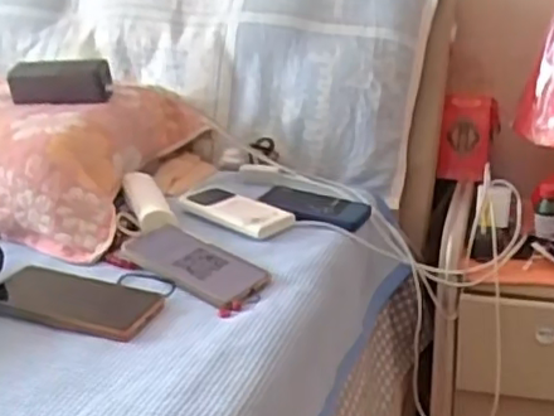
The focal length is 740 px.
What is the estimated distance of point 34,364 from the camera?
674 millimetres

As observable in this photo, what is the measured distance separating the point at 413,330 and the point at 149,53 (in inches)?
23.63

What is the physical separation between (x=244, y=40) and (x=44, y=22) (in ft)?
1.236

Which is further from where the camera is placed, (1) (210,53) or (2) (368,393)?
(1) (210,53)

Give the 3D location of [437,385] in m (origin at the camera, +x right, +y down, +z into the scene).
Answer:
(0.226, 0.249, 1.023)

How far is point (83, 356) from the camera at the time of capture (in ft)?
2.247

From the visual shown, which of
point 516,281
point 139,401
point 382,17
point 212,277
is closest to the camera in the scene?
point 139,401

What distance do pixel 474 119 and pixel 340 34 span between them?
0.326 m

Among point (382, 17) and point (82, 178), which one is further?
point (382, 17)

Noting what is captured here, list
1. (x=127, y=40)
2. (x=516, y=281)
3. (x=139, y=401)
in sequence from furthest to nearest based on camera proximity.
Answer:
1. (x=127, y=40)
2. (x=516, y=281)
3. (x=139, y=401)

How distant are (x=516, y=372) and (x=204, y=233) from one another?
0.467 meters

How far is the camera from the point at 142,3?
1280 mm

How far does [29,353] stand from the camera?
0.689 meters

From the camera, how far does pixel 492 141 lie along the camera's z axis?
4.310 feet

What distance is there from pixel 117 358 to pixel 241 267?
0.593 ft

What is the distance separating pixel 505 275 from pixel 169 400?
55.6cm

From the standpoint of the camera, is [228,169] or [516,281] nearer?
[516,281]

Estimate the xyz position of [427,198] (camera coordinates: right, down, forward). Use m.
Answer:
(0.253, -0.016, 1.220)

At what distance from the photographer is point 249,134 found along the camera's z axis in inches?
46.80

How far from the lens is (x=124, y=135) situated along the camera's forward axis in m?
1.020

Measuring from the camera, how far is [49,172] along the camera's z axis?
0.875 meters

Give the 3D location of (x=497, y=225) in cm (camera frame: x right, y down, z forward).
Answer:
(33.0, 2.5, 107.6)

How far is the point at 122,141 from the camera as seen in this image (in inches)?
39.93
